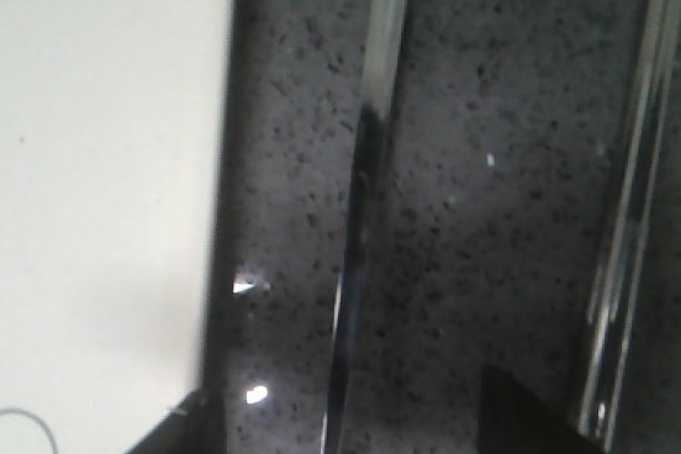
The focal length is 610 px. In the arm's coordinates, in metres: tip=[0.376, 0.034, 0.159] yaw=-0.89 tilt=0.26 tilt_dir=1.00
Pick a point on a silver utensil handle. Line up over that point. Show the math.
Silver utensil handle: pixel (392, 8)
Spot straight below the gripper: (371, 365)
Offset right in the picture ≈ 0.008 m
Offset up in the picture ≈ 0.089 m
Picture right, in the arm's axes = (cos(yaw), sin(yaw)) = (cos(-0.89), sin(-0.89)) = (0.629, -0.777)
Picture up, in the arm's axes = (-sin(yaw), cos(yaw)) = (0.777, 0.629)
Move = offset right × picture right + offset up × picture up = 0.008 × (0.629, -0.777) + 0.089 × (0.777, 0.629) = (0.074, 0.050) m
Target = tip + move = (0.376, 0.034) + (0.074, 0.050) = (0.450, 0.084) m
Distance to move = √(0.074² + 0.050²) = 0.089 m
Already lined up (within 0.02 m)? 0.089 ≥ 0.02, so no
